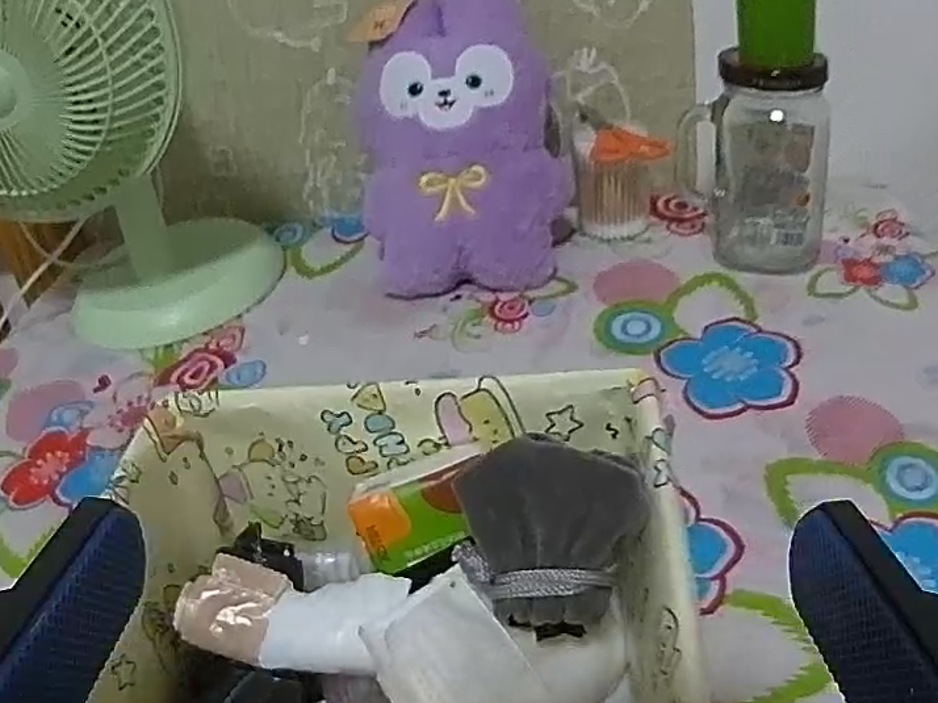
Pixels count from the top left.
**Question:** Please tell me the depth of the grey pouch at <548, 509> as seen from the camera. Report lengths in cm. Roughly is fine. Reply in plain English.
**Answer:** The z-distance from the camera to the grey pouch at <548, 509> is 23 cm.

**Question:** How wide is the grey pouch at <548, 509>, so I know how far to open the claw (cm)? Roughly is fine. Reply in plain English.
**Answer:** A gripper closing on the grey pouch at <548, 509> needs an opening of about 5 cm.

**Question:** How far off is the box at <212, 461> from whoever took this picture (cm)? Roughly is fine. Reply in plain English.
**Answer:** The box at <212, 461> has a depth from the camera of 32 cm.

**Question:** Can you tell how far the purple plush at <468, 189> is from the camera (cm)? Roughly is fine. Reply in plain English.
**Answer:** The depth of the purple plush at <468, 189> is 53 cm.

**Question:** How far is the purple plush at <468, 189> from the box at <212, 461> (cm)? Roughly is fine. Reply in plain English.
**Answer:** The segment joining the purple plush at <468, 189> and the box at <212, 461> has a length of 27 cm.

